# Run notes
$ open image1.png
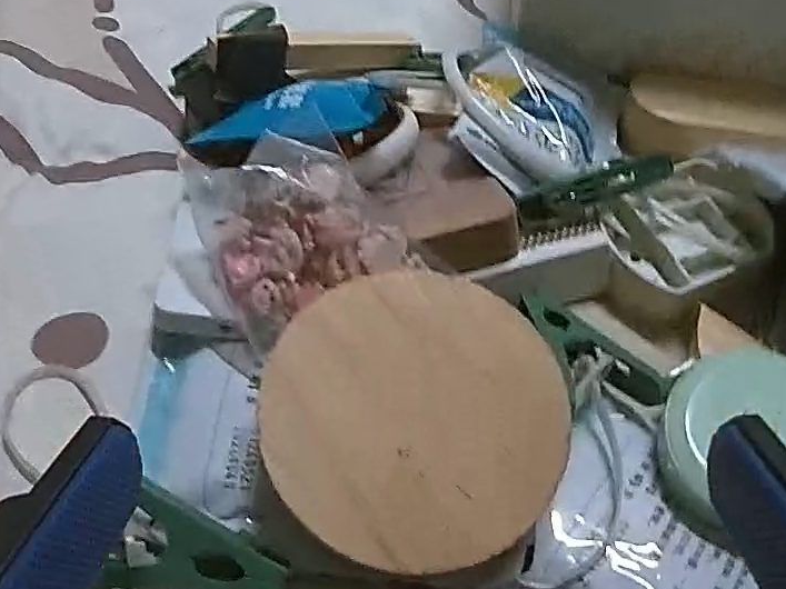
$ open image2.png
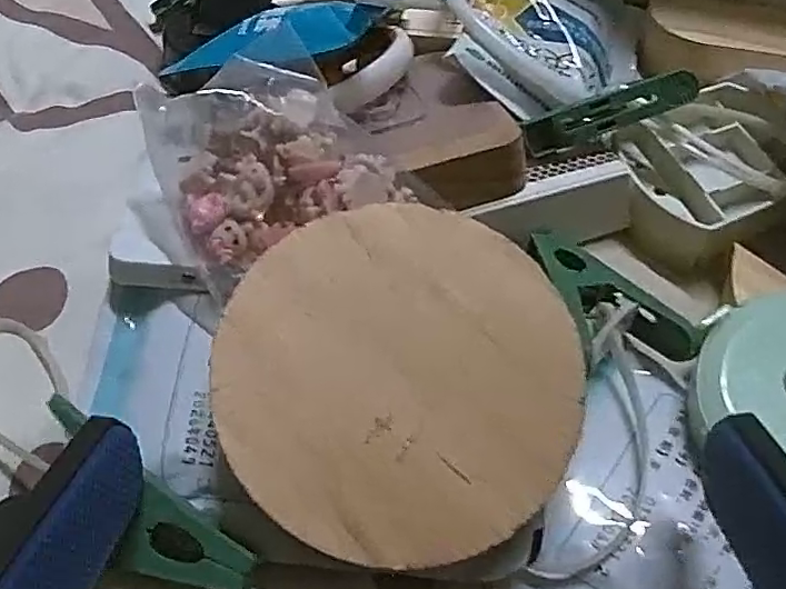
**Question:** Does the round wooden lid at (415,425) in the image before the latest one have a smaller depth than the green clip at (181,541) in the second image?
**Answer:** No

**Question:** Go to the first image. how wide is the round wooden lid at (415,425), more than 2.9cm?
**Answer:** Yes

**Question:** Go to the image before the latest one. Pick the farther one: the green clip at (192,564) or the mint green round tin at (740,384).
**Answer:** The mint green round tin

